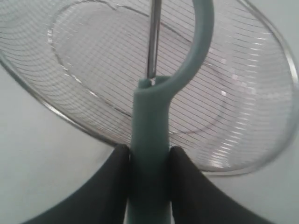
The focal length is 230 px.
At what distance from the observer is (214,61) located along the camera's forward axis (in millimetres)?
278

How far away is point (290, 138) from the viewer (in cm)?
18.5

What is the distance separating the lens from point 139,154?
104mm

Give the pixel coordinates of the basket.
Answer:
(261,161)

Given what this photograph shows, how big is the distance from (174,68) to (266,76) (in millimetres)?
97

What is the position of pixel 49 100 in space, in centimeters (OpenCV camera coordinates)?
(-7.4, -0.1, 17.3)

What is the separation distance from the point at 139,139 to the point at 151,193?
24mm

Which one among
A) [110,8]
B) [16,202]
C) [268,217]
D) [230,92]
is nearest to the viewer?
[16,202]

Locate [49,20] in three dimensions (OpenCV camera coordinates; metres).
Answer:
(-0.113, -0.094, 0.266)

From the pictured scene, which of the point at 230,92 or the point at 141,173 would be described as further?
the point at 230,92

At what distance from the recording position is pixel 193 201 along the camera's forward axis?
0.236 feet

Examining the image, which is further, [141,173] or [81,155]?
[81,155]

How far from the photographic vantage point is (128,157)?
110 mm

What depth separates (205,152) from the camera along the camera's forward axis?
0.775 feet

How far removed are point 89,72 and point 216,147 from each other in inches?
6.24

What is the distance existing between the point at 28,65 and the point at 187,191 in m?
0.212

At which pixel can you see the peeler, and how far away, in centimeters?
(149, 121), 10.5 centimeters

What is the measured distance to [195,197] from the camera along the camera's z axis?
2.87 inches

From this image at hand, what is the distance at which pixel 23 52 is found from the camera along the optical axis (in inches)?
9.38
